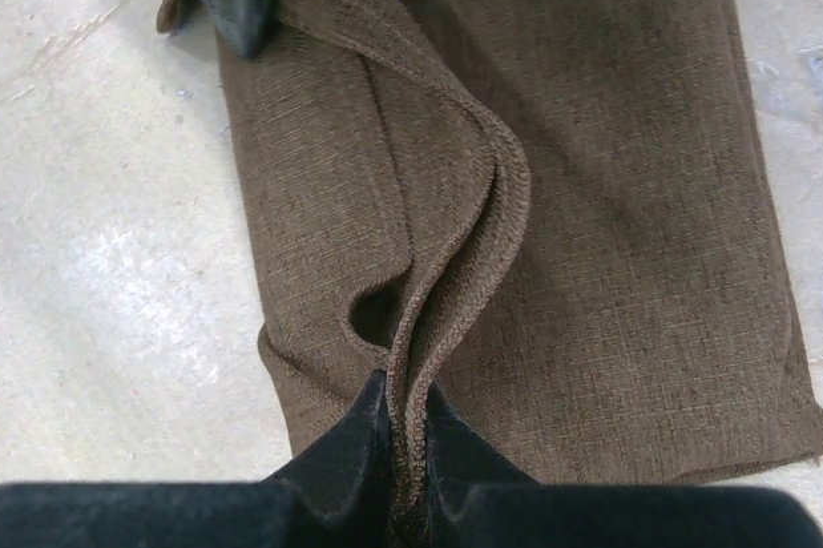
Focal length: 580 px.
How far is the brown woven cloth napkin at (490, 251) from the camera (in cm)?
17.9
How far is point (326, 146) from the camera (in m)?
0.18
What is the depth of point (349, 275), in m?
0.18
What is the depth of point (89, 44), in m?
0.21
